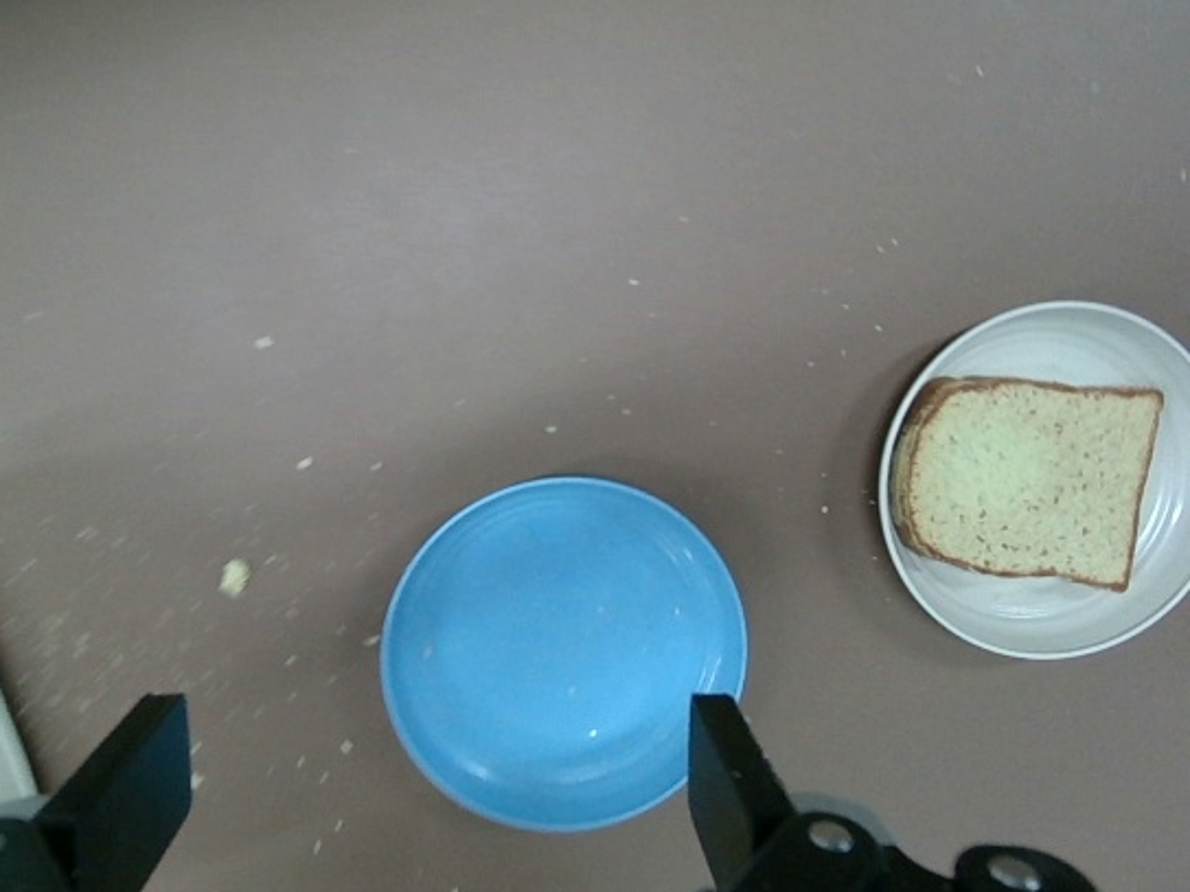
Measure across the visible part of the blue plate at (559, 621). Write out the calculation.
Actual size ≈ 19.8 cm
Opposite edges: (462, 803), (658, 501)
Size in pixels = √((658 − 462)² + (803 − 501)²) = 360 px
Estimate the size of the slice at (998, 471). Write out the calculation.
Actual size ≈ 14.1 cm
Opposite edges: (894, 458), (1142, 490)
Size in pixels = √((1142 − 894)² + (490 − 458)²) = 250 px
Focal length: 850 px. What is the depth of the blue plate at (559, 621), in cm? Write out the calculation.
Distance = focal length × actual size / size in pixels = 850 × 19.8 / 360 = 46.8 cm
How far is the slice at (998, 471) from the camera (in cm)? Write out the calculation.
Distance = focal length × actual size / size in pixels = 850 × 14.1 / 250 = 47.9 cm
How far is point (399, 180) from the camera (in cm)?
45.7
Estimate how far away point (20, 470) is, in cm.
46.2
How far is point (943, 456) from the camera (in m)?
0.458
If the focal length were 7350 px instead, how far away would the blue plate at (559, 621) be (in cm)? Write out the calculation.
Distance = focal length × actual size / size in pixels = 7350 × 19.8 / 360 = 404.2 cm
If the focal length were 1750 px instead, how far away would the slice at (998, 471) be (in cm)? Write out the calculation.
Distance = focal length × actual size / size in pixels = 1750 × 14.1 / 250 = 98.7 cm
